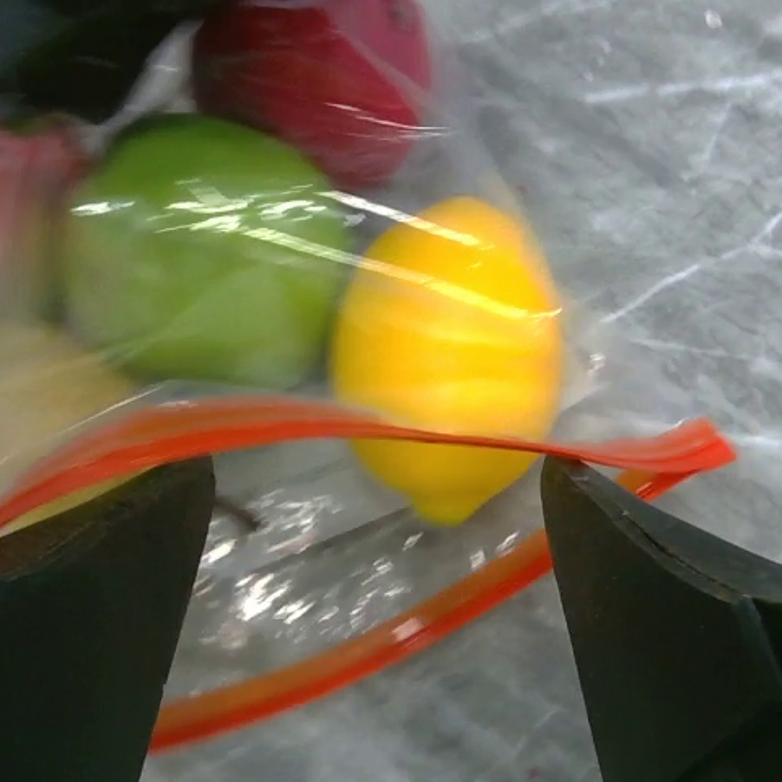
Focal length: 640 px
(1) Which side edge of the image is the green fruit at [206, 256] not nearer to than the yellow fruit at [447, 341], left or right?
Solution: right
(2) In a horizontally flipped copy of this photo, which side of the yellow fruit at [447, 341] would the green fruit at [206, 256] be on: right or left?
Solution: right
